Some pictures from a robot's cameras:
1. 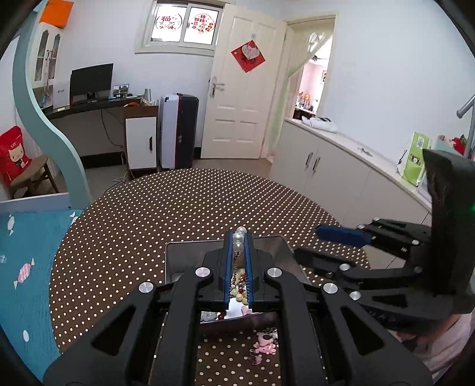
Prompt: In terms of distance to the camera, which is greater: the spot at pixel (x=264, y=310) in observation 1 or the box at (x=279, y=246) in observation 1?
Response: The box at (x=279, y=246) in observation 1 is the farther one.

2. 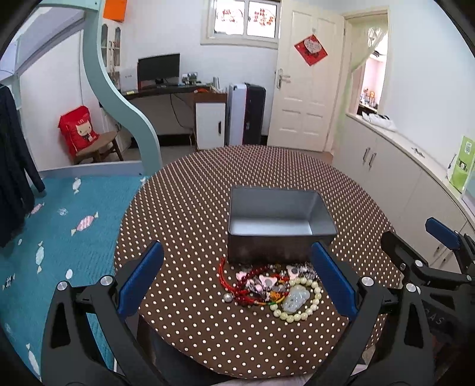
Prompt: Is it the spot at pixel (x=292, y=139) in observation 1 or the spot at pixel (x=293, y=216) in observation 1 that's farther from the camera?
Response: I think the spot at pixel (x=292, y=139) in observation 1.

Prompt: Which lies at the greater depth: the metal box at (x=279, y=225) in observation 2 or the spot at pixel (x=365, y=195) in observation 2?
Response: That would be the spot at pixel (x=365, y=195) in observation 2.

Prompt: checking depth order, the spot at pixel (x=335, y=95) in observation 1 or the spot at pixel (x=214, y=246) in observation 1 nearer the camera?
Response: Closer: the spot at pixel (x=214, y=246) in observation 1

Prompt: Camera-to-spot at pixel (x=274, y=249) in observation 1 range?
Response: Maybe 23.1cm.

